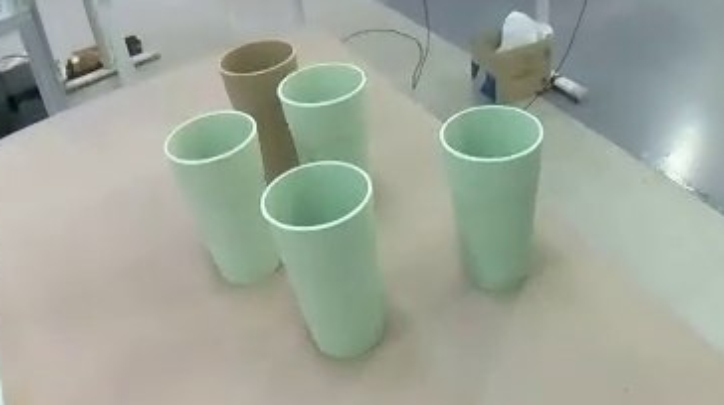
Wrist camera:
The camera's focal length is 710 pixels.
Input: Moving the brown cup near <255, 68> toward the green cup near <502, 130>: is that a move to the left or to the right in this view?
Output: right
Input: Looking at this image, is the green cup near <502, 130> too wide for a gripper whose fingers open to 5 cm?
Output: Yes
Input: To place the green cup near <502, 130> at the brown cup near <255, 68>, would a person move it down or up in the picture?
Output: up
